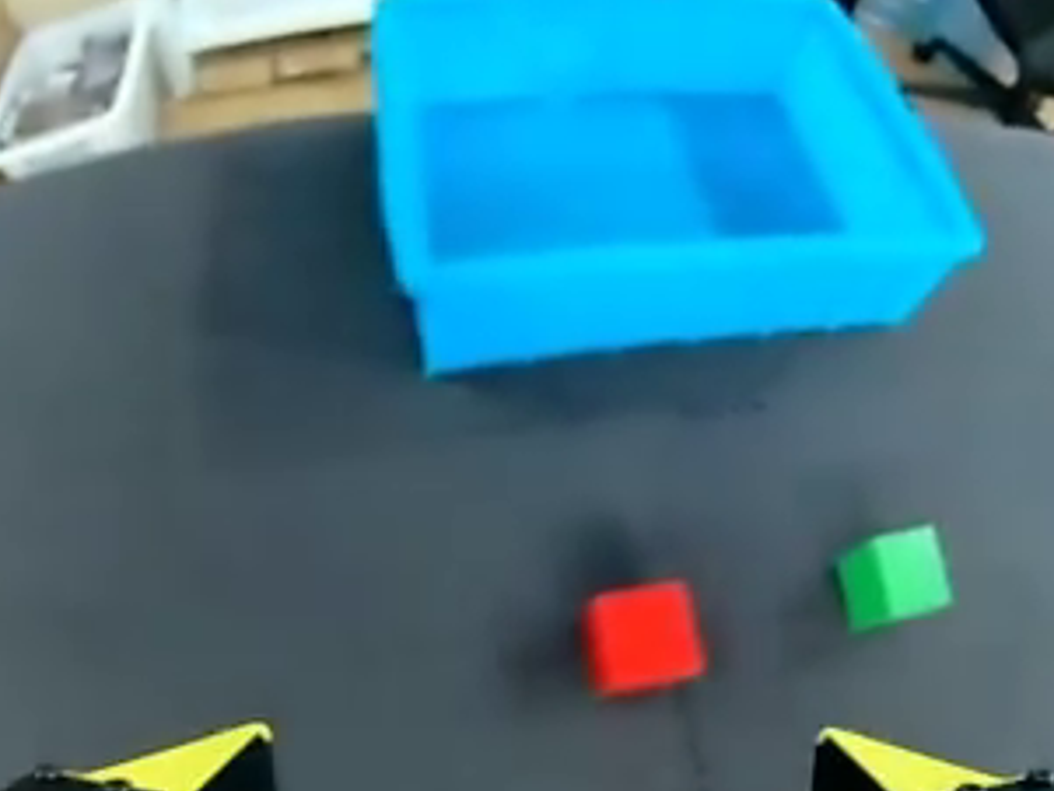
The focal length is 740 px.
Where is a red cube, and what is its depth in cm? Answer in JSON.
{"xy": [639, 628], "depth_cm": 22.8}
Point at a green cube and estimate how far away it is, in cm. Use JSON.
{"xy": [898, 572], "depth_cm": 24.3}
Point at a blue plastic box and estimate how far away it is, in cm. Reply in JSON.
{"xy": [625, 162], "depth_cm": 32.9}
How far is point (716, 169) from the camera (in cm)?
33.5
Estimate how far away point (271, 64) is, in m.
1.244
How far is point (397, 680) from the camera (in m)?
0.243
